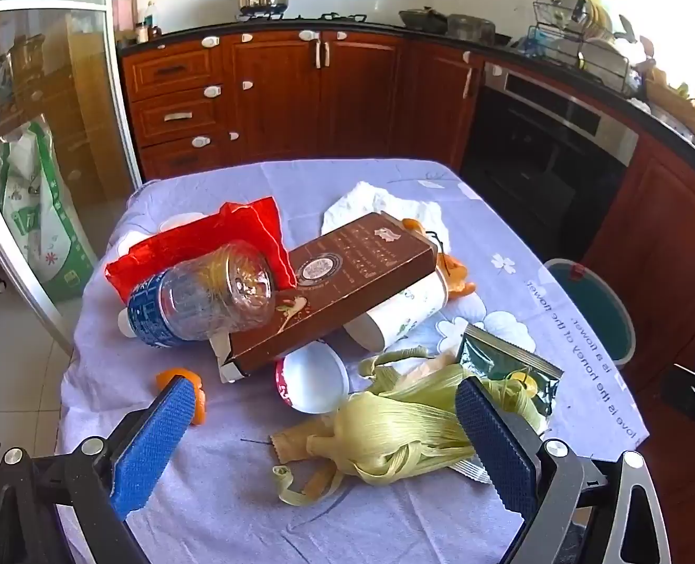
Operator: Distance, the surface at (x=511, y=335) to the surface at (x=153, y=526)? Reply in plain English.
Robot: About 37.4 centimetres, straight-line.
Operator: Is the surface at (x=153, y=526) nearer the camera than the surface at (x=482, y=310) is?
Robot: Yes
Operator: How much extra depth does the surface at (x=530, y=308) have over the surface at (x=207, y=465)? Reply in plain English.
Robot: It's 15.1 centimetres deeper.
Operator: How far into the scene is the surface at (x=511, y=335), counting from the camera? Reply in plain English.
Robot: 31.4 centimetres.
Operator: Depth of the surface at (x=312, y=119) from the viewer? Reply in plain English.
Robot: It's 132.3 centimetres away.
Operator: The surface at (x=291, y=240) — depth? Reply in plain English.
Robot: Its depth is about 38.9 centimetres.
